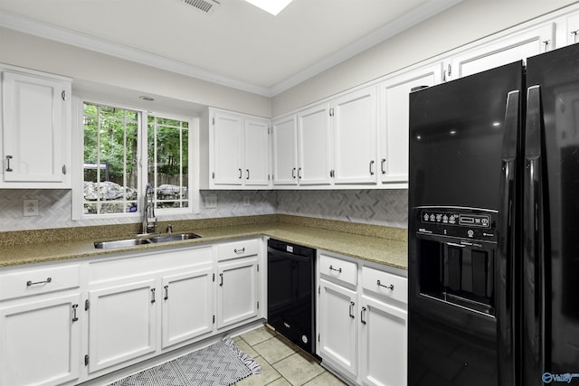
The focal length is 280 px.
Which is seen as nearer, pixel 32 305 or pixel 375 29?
pixel 32 305

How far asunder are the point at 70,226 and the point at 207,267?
1.17 m

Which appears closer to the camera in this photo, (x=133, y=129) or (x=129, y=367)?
(x=129, y=367)

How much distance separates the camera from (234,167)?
2.94 metres

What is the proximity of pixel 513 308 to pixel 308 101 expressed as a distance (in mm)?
2291

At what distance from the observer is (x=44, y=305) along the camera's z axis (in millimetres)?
1674

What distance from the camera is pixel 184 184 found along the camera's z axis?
2992mm

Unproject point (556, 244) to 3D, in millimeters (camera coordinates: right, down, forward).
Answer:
(863, 166, 892)

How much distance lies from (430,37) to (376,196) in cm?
126

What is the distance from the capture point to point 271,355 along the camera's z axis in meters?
2.21

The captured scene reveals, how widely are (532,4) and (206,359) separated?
3.05 metres

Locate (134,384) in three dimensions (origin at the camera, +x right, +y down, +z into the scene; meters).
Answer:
(-1.07, 1.33, 1.91)

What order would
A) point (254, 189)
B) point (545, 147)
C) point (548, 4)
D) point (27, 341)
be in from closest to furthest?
point (545, 147) → point (548, 4) → point (27, 341) → point (254, 189)

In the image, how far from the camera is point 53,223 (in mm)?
2217

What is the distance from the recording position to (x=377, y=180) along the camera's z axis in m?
2.08

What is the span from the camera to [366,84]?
7.09 feet

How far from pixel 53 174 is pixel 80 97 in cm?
81

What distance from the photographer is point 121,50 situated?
88.4 inches

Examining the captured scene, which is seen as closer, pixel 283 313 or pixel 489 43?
pixel 489 43

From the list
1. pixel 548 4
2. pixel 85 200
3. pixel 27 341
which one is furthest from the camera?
pixel 85 200

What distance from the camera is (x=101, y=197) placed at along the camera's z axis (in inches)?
99.0

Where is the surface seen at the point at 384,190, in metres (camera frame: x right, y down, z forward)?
(0.84, -0.02, 2.44)

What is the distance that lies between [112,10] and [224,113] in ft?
4.06
